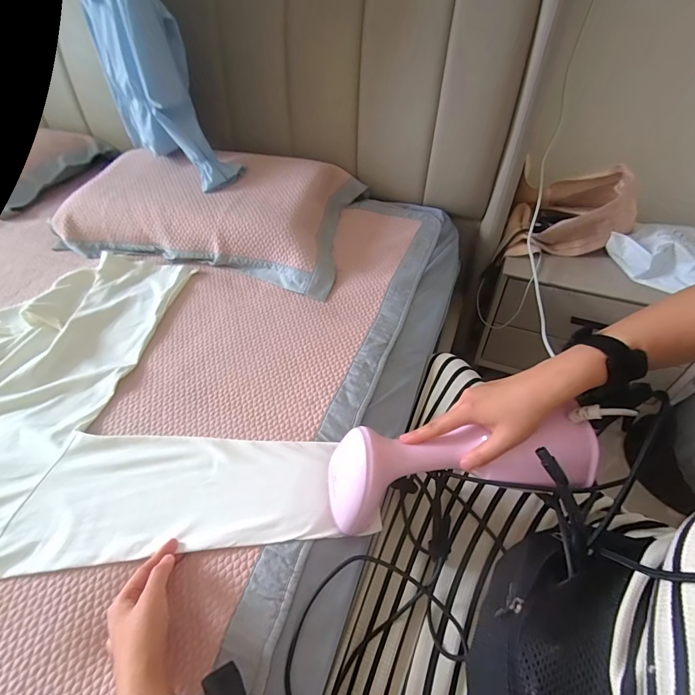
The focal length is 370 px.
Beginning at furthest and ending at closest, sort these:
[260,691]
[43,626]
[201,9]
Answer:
[201,9] > [43,626] > [260,691]

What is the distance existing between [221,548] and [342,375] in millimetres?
287

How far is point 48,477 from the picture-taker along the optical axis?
47.8 cm

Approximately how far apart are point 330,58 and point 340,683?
1079mm

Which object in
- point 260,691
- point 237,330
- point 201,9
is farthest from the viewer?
point 201,9

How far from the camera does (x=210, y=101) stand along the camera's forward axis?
3.232 feet

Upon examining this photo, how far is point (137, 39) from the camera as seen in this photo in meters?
0.679

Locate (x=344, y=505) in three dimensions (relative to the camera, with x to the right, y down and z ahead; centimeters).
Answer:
(-0.3, 18.6, 43.1)

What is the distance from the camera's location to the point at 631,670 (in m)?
0.242

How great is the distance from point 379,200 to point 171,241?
48.9 cm

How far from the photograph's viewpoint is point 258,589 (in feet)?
1.288

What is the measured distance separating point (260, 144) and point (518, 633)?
1.151m

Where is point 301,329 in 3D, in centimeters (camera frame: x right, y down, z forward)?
(-8.4, -3.2, 66.2)

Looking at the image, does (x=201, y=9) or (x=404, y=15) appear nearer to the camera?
(x=404, y=15)

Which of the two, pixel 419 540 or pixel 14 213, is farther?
pixel 14 213

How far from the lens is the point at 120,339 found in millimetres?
647

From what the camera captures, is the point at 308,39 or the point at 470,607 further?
the point at 308,39

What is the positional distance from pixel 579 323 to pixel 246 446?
801mm

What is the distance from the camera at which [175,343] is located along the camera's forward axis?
25.24 inches

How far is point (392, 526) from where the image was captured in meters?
0.488

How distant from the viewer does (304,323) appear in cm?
67.3

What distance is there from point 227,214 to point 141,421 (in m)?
0.438

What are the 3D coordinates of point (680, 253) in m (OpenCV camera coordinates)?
(0.665, -0.188, 0.730)
